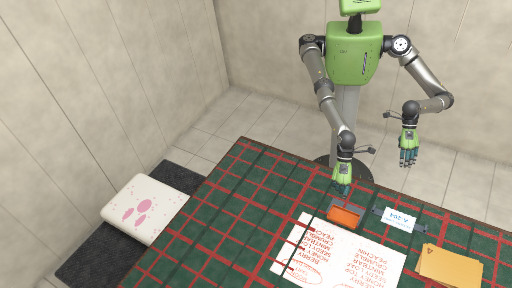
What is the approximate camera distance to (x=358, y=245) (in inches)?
62.51

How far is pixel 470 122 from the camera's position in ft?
8.56

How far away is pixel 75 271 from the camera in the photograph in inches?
73.64

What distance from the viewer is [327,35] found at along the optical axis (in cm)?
175.9

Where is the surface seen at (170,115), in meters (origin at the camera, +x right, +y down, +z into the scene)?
(-0.752, -0.251, 3.080)

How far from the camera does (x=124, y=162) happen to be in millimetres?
2779

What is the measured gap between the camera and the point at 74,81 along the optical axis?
2191mm

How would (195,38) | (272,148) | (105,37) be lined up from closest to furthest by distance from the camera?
(272,148)
(105,37)
(195,38)

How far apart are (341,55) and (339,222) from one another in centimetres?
83.6

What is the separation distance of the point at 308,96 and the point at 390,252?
6.465 ft

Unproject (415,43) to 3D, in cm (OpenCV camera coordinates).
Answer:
(110.4, -69.6, 242.5)

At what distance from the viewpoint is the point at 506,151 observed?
261.4 cm

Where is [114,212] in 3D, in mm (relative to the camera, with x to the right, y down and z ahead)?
(-807, 391, 1999)

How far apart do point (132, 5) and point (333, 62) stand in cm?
145.6

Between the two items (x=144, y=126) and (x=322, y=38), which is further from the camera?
(x=144, y=126)

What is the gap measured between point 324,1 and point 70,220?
95.34 inches

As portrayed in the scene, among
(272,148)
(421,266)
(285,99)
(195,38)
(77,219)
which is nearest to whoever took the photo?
(421,266)

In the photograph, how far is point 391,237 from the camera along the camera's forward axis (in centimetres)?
160.2

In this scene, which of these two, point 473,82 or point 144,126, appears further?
point 144,126

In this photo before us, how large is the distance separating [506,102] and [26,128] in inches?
120.02

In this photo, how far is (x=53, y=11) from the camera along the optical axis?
1950mm

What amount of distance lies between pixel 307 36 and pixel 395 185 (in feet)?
4.78
